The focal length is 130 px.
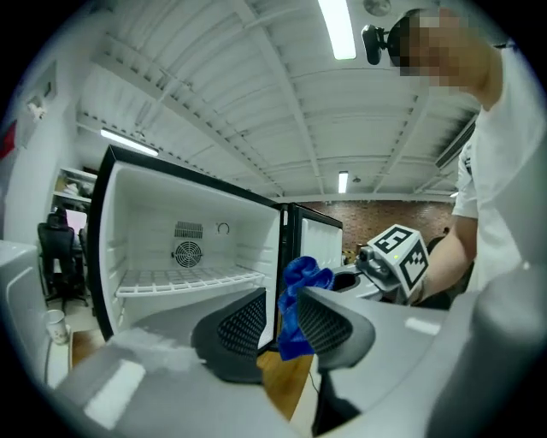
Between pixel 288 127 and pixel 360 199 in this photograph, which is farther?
pixel 360 199

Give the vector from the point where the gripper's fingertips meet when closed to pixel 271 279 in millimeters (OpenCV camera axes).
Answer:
(-28, 115, 252)

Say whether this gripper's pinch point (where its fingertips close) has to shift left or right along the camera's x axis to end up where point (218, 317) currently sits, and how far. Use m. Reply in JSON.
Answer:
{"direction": "left", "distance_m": 0.042}

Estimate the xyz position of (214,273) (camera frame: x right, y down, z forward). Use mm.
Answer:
(-188, 150, 342)

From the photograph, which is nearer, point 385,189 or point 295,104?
point 295,104

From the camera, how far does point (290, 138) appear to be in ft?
6.897

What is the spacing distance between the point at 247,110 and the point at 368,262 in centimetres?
227.8

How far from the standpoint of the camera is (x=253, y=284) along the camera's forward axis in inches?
15.82

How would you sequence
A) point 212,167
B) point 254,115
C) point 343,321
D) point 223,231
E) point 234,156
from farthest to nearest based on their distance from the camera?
point 212,167 → point 234,156 → point 254,115 → point 223,231 → point 343,321

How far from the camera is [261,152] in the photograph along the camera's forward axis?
2.589 m

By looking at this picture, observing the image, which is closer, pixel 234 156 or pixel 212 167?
pixel 234 156

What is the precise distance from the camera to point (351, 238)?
3.534 m

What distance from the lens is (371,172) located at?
107.53 inches

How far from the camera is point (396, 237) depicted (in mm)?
161

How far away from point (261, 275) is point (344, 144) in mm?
2698

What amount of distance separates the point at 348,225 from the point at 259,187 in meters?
3.043

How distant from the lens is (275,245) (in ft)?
1.218

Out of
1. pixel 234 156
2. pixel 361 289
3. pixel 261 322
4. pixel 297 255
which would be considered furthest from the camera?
pixel 234 156

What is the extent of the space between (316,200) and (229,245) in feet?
13.457

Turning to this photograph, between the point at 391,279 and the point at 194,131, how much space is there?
2.973m

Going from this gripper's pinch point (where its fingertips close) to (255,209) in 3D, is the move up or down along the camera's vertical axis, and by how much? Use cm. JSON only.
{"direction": "up", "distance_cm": 8.9}

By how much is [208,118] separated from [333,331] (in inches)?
103.61

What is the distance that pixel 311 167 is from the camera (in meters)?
2.926

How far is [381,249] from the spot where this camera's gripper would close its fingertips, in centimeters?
16.3

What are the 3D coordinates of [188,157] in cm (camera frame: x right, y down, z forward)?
(-220.5, -158.4, 261.0)

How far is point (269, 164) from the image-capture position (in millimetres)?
3030

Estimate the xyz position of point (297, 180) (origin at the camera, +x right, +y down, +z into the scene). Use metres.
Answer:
(0.574, -1.222, 3.623)
